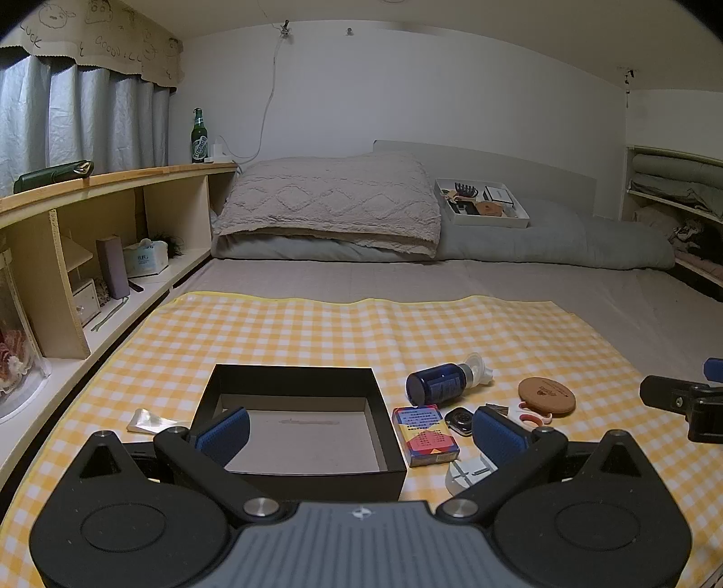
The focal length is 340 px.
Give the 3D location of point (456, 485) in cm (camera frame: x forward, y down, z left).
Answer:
(31.4, 16.1, -10.0)

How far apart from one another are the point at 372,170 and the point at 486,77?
793mm

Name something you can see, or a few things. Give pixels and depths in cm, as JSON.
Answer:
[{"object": "empty black box", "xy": [298, 429], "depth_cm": 40.1}]

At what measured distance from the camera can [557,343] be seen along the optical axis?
0.619 m

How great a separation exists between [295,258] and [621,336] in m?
0.969

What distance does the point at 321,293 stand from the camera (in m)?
0.827

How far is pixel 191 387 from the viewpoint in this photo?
1.447 ft

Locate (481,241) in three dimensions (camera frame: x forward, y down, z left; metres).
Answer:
(1.105, -0.313, -0.427)

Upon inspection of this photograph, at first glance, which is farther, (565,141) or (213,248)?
(565,141)

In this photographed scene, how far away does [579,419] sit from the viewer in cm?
41.1

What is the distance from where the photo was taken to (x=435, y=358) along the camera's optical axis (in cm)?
58.3

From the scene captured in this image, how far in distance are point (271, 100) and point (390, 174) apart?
632 mm

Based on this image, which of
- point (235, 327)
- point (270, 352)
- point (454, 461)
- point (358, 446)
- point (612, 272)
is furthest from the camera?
point (612, 272)

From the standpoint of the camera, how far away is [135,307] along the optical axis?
594 mm

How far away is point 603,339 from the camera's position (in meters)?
0.643

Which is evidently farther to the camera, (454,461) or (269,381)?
(269,381)

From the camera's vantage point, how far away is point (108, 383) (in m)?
0.406

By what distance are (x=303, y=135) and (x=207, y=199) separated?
510 millimetres
